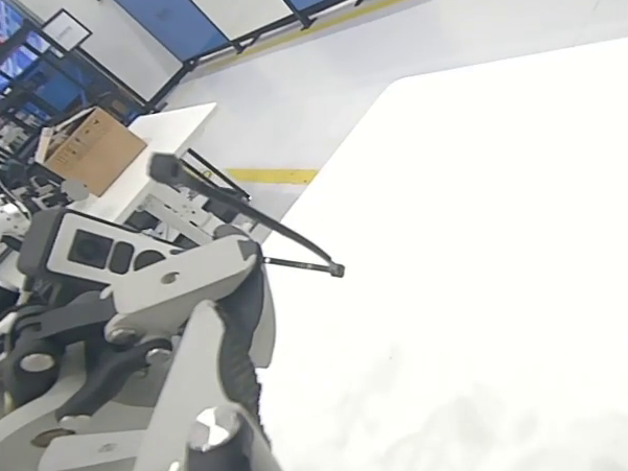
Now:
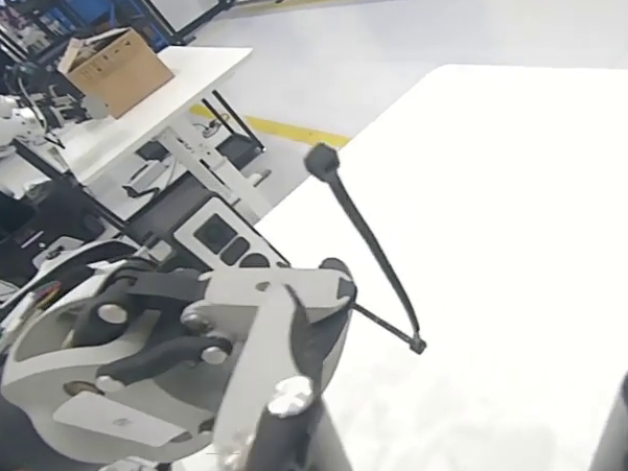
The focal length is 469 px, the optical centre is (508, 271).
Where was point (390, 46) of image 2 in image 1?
[354, 74]
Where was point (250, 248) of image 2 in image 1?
moved
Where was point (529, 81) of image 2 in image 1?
[479, 78]
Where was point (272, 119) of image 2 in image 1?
[252, 167]
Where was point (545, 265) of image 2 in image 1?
[521, 257]
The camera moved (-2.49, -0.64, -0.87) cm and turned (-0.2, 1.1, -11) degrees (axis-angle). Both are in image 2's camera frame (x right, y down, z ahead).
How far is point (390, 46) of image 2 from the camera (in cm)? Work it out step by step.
Same point in image 1: (354, 74)
Lens distortion: small
Without the rotation = (354, 74) rotated by (0.2, -1.1, 11) degrees = (385, 44)
Parallax in x = 385 - 390 = -5 px, too small to triangulate
Depth ≈ 261.0 cm
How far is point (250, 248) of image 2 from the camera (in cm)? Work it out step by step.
Same point in image 1: it moved, so can't triangulate
Depth ≈ 26.0 cm
